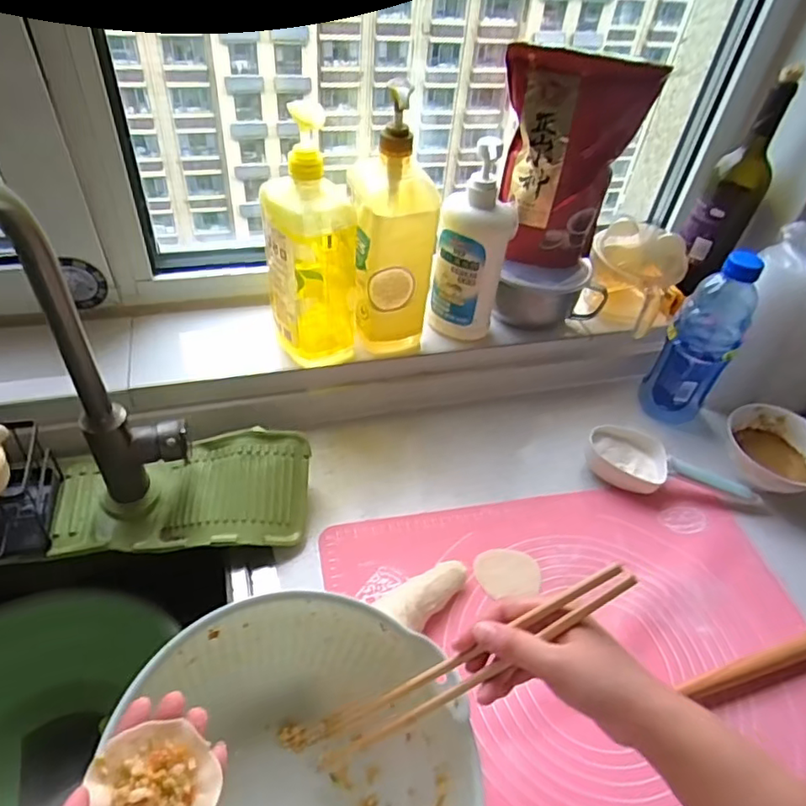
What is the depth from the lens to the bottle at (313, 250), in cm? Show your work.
Edges: (295, 100), (323, 366)
Actual size across the view: about 29.5 cm
Apparent size = sqrt((323 - 295)^2 + (366 - 100)^2) = 267 px
Focal length: about 590 px
Depth = focal length * actual size / apparent size = 590 * 29.5 / 267 = 65.2 cm
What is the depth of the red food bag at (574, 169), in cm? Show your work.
Edges: (564, 47), (564, 268)
Actual size across the view: about 26.3 cm
Apparent size = 268 - 47 = 221 px
Depth = focal length * actual size / apparent size = 590 * 26.3 / 221 = 70.2 cm
